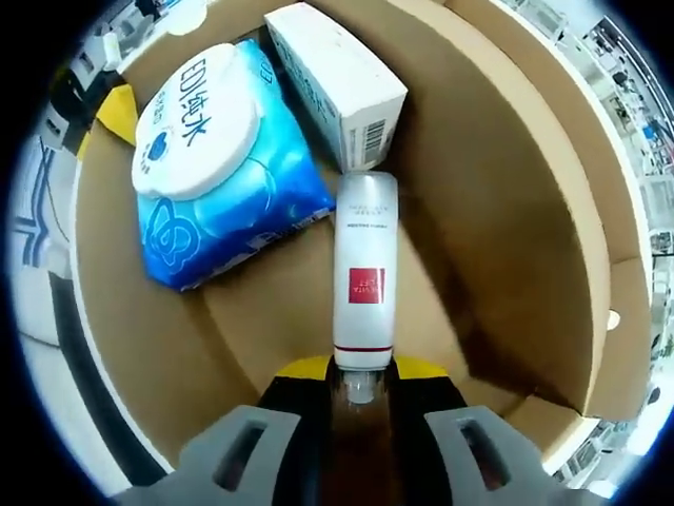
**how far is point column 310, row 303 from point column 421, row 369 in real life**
The distance from point column 421, row 369 to point column 310, row 303 is 6.8 cm.

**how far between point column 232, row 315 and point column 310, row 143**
From point column 232, row 315 to point column 310, row 143 it is 11.5 cm.

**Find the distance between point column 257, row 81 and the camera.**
The range from the camera to point column 257, row 81 is 7.1 cm.

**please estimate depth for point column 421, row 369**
In camera coordinates, point column 421, row 369 has a depth of 8.8 cm.

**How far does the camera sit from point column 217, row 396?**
The distance from the camera to point column 217, row 396 is 8.3 cm.

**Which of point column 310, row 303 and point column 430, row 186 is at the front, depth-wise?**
Between point column 430, row 186 and point column 310, row 303, the nearer to the camera turns out to be point column 430, row 186.

